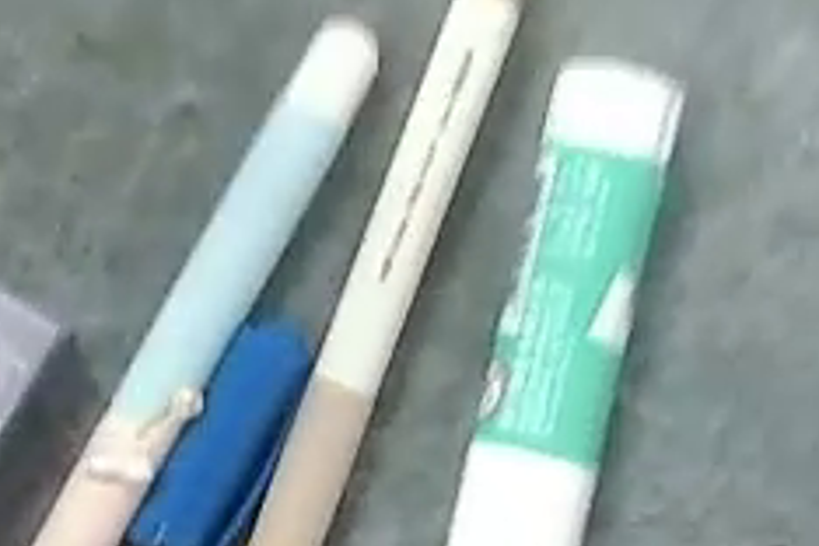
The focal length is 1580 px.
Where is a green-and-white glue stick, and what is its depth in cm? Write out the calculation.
Position in the image: (565, 316)
Opposite edges: (503, 316), (629, 345)
Span in the image = sqrt((629 - 503)^2 + (345 - 316)^2) = 129 px
Real span ≈ 1.9 cm
Distance from the camera = focal length * real span / span in the image = 1580 * 1.9 / 129 = 23.3 cm
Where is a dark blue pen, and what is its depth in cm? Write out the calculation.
Position in the image: (225, 446)
Opposite edges: (194, 423), (272, 462)
Span in the image = sqrt((272 - 194)^2 + (462 - 423)^2) = 87 px
Real span ≈ 1.4 cm
Distance from the camera = focal length * real span / span in the image = 1580 * 1.4 / 87 = 25.4 cm
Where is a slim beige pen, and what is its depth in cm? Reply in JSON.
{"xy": [390, 267], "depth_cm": 24.0}
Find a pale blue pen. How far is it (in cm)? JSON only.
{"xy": [250, 211], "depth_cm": 24.0}
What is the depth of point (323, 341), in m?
0.24
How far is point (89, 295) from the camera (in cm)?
25.0
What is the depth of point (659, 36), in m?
0.25
